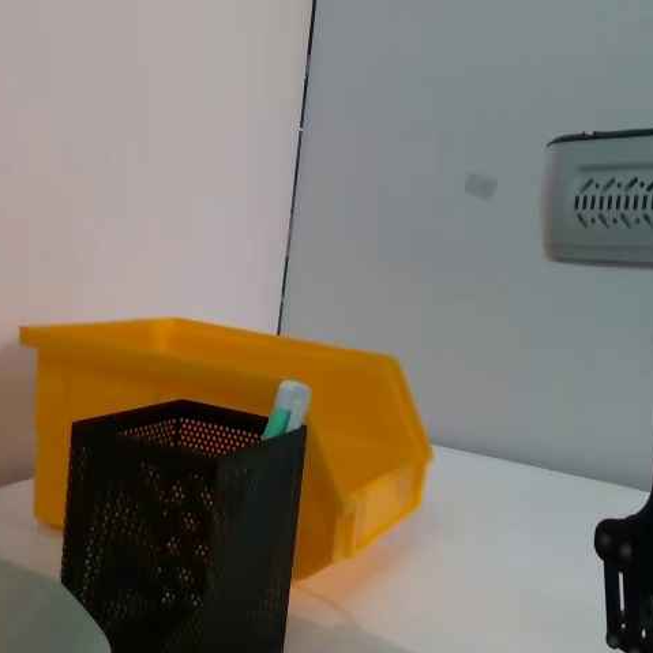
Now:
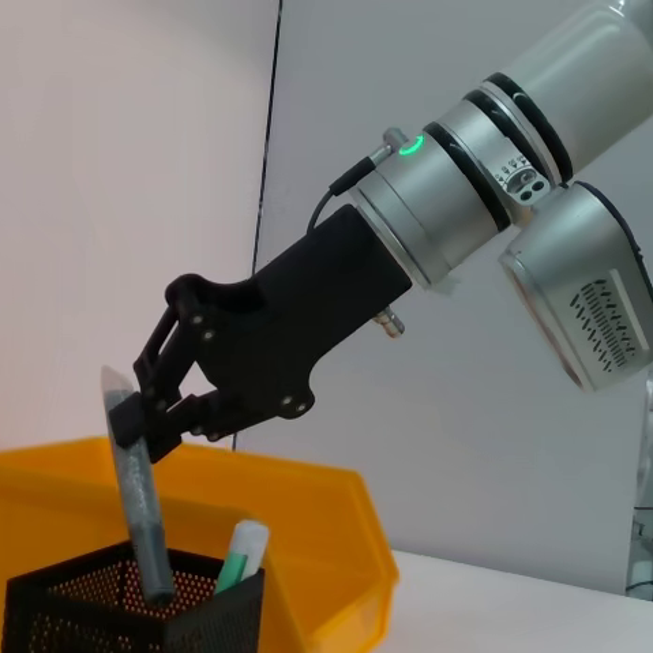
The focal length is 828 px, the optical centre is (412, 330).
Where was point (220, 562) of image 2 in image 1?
[265, 418]
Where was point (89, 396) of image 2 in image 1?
[141, 283]
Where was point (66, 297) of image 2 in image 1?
[118, 187]
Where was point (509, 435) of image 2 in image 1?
[544, 336]
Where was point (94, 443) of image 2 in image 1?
[149, 323]
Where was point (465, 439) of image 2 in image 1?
[501, 340]
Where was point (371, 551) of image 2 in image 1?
[406, 430]
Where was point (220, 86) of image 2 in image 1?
out of view
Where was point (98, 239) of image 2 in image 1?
[148, 130]
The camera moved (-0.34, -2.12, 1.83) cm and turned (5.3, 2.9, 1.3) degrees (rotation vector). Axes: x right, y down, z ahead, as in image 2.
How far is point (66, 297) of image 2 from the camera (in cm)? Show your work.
Same point in image 1: (118, 187)
Lens distortion: small
Without the rotation = (118, 187) rotated by (-5.3, -2.9, -1.3) degrees = (71, 270)
Parallax in y = 270 - 297 = -27 px
Pixels from centre = 270 - 330 = -60 px
Depth = (focal length * move down - pixels from centre * move ahead) / parallax = (828 * (-2.12) - (-60) * 1.83) / (-27) = (-1755.36 - (-109.8)) / (-27) = -1645.56 / (-27) = 60.9 cm
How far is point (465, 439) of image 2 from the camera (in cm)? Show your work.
Same point in image 1: (501, 340)
Lens distortion: small
Without the rotation = (501, 340) rotated by (-5.3, -2.9, -1.3) degrees = (460, 415)
Parallax in y = 415 - 439 = -24 px
Pixels from centre = 415 - 330 = 85 px
Depth = (focal length * move down - pixels from centre * move ahead) / parallax = (828 * (-2.12) - 85 * 1.83) / (-24) = (-1755.36 - 155.55) / (-24) = -1910.91 / (-24) = 79.6 cm
